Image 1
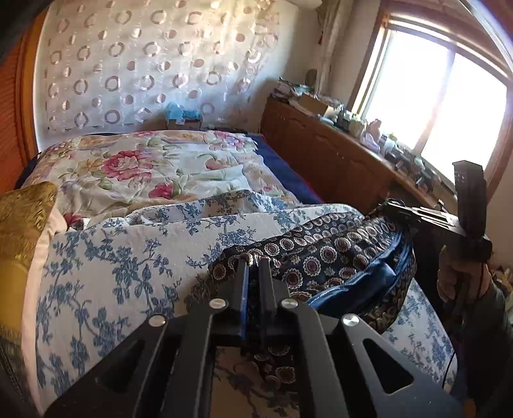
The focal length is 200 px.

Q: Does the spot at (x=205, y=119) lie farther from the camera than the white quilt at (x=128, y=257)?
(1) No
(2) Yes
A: 2
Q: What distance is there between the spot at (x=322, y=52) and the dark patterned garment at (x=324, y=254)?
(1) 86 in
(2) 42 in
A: 1
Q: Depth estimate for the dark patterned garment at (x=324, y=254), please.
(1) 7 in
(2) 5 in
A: 1
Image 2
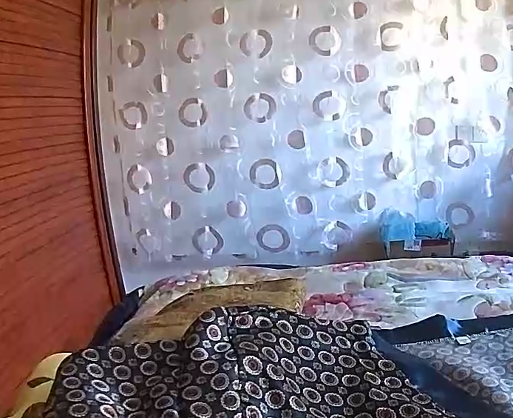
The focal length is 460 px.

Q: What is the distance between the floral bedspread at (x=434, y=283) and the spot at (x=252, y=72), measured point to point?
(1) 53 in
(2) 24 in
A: 1
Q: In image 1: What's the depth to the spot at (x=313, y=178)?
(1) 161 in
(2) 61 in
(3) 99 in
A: 2
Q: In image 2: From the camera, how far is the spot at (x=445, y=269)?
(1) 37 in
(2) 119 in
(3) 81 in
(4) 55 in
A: 4
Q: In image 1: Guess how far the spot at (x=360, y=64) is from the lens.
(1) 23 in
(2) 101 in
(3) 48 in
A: 3
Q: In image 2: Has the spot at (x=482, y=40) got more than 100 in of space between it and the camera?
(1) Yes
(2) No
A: 2
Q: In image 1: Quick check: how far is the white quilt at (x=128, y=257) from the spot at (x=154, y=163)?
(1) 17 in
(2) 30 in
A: 2
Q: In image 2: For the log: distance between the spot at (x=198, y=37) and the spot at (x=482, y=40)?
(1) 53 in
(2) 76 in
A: 1
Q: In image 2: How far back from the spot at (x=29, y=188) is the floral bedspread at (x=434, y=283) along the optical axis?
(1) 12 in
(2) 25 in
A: 1
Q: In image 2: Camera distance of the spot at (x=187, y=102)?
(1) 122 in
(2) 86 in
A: 2
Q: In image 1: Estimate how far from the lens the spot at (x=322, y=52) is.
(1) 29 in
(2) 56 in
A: 2
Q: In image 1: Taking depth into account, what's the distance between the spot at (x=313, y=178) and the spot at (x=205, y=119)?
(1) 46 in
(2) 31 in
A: 1
